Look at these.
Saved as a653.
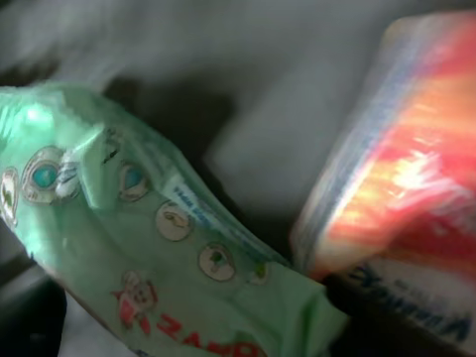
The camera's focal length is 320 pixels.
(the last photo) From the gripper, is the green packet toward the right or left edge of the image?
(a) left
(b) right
(a)

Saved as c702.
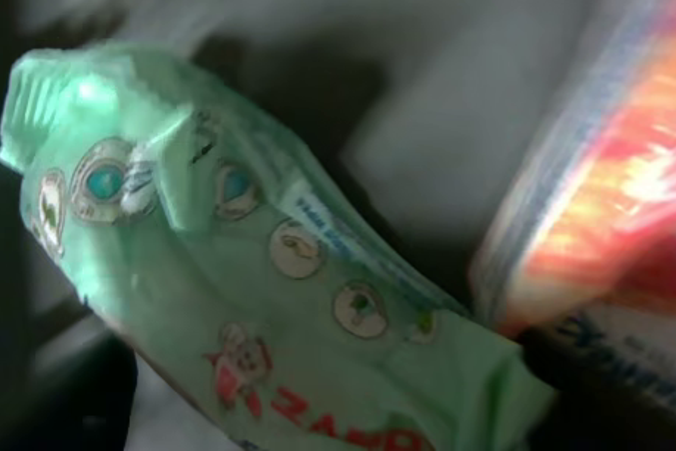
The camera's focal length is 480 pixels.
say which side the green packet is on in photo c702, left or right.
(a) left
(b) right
(a)

